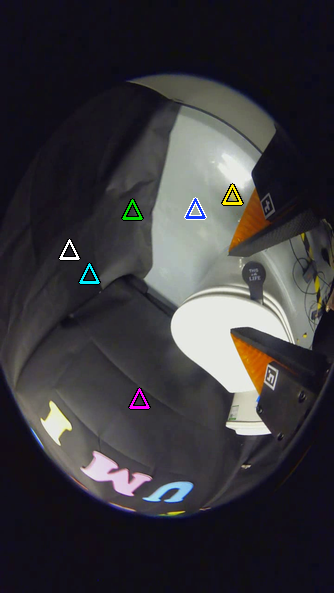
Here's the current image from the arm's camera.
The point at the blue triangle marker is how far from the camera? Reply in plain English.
Roughly 0.583 meters from the viewpoint.

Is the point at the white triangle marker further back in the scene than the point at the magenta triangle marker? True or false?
false

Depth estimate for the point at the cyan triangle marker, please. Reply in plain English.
Its depth is about 0.589 meters.

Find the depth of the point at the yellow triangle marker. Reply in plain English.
Estimated at 0.438 meters.

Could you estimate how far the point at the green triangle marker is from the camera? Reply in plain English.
0.613 meters.

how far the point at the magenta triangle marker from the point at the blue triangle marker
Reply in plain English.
They're about 0.880 meters apart.

